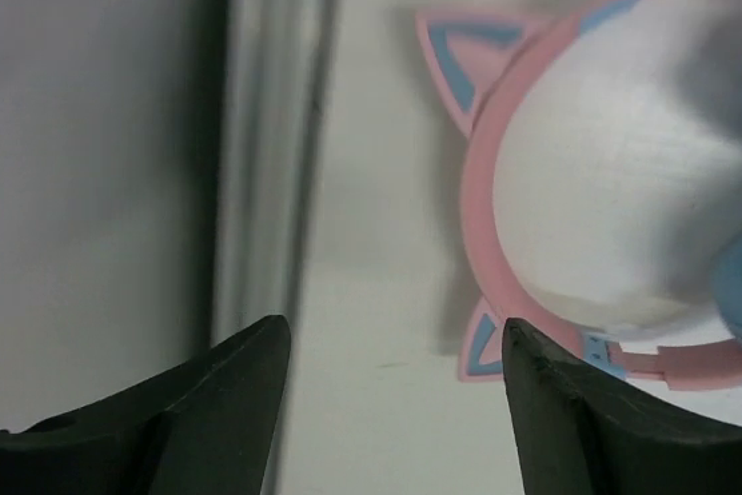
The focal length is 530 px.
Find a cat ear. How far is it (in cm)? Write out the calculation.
Position in the image: (470, 48)
Opposite edges: (421, 13), (502, 73)
Size in the image = sqrt((502 - 421)^2 + (73 - 13)^2) = 101 px
True size ≈ 4.6 cm
Distance = focal length * true size / size in the image = 530 * 4.6 / 101 = 24.1 cm
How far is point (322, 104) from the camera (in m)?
0.256
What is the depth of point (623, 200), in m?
0.259
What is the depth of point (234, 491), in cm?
10.7
